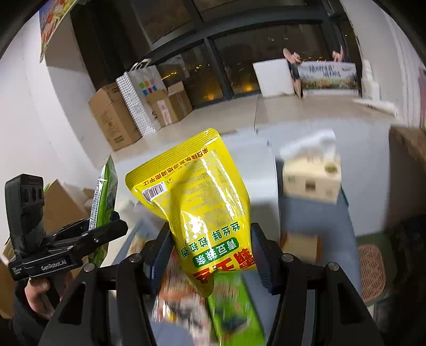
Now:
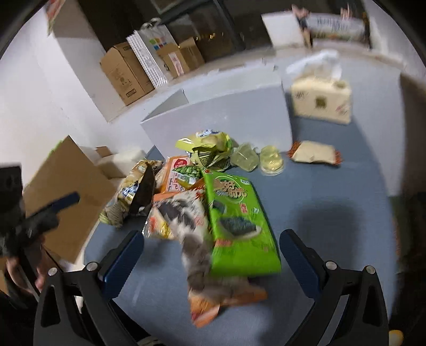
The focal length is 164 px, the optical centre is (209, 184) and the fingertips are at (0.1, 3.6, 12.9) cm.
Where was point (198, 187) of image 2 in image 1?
[200, 295]
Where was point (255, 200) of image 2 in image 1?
[246, 295]
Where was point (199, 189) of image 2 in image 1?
[201, 297]
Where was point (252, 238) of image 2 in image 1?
[245, 329]
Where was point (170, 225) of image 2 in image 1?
[180, 320]
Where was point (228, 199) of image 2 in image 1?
[225, 303]
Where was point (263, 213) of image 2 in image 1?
[252, 304]
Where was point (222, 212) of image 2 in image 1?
[222, 314]
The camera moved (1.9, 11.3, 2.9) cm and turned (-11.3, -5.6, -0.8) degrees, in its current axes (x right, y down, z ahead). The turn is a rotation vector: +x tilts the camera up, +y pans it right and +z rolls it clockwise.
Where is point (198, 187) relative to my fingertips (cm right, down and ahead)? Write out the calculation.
Same point in image 1: (200, 295)
Lens distortion: too large to triangulate
Depth ≈ 19.9 cm
Right of the camera = (x − centre x) × depth ÷ focal length = (198 − 209) × 19.9 ÷ 164 = -1.3 cm
Down from the camera = (y − centre y) × depth ÷ focal length = (187 − 184) × 19.9 ÷ 164 = 0.4 cm
From the fingertips = (right, down, depth) − fingertips = (-1.3, 0.4, 19.9) − (0.1, 3.6, 12.9) = (-1.4, -3.2, 7.0) cm
Between the fingers? no
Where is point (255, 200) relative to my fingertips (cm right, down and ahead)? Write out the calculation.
Same point in image 1: (246, 295)
Lens distortion: too large to triangulate
Depth ≈ 19.6 cm
Right of the camera ≈ 5.6 cm
Down from the camera ≈ 2.1 cm
From the fingertips = (right, down, depth) − fingertips = (5.6, 2.1, 19.6) − (0.1, 3.6, 12.9) = (5.5, -1.5, 6.7) cm
Between the fingers? no
